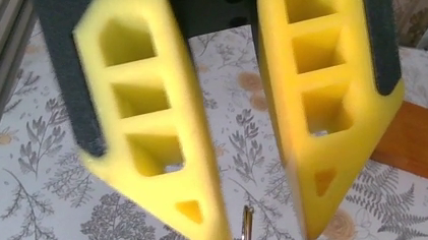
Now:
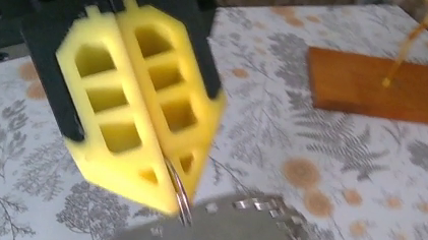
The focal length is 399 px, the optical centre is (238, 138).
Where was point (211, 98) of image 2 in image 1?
moved
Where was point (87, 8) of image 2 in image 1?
moved
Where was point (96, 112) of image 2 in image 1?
moved
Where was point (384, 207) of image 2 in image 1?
out of view
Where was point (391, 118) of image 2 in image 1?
out of view
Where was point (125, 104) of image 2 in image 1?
moved
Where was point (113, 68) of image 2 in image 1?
moved
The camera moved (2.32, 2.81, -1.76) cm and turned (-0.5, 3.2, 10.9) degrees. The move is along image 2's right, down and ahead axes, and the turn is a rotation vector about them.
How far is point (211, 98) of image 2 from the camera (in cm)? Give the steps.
Match in image 1: it moved, so can't triangulate
Depth by eye: about 12.7 cm
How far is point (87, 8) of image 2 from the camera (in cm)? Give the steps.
Match in image 1: it moved, so can't triangulate
Depth by eye: about 11.5 cm
